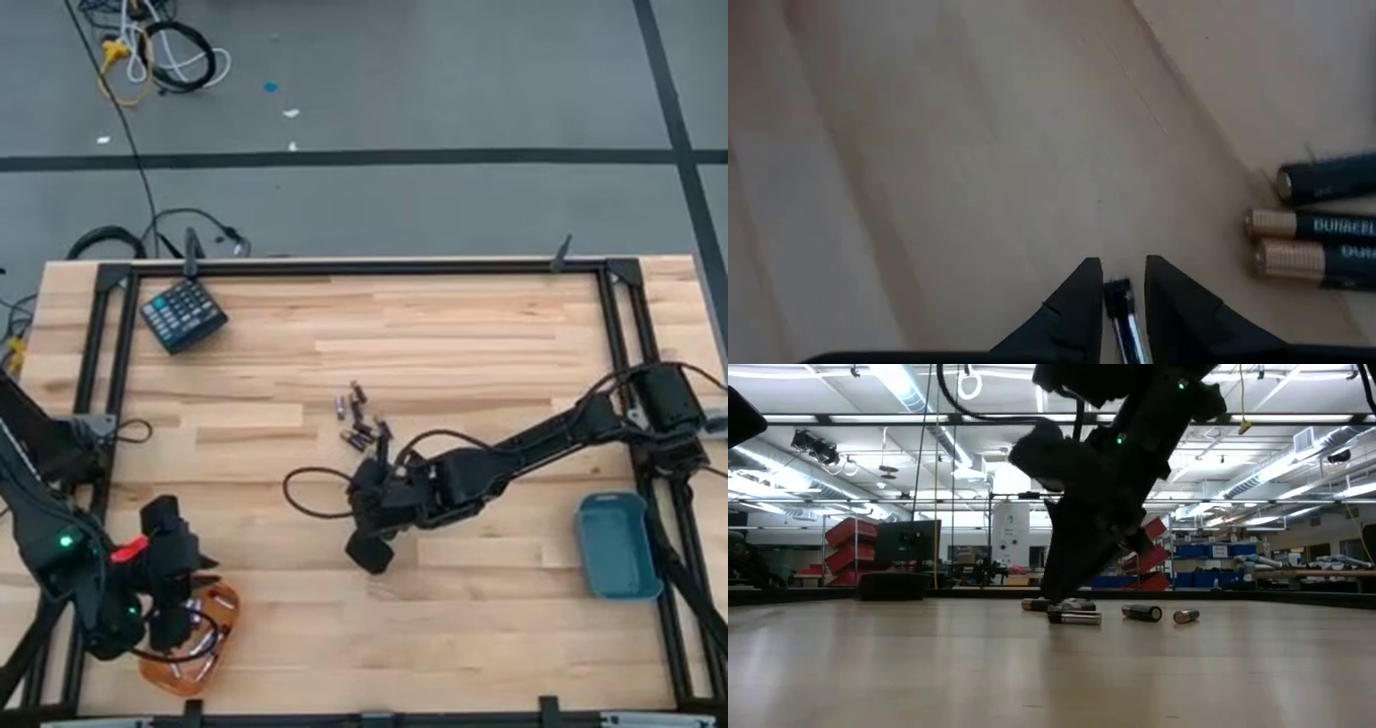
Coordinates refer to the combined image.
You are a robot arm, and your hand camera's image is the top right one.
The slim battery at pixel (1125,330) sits 2.6 centimeters from the gripper's fingertips.
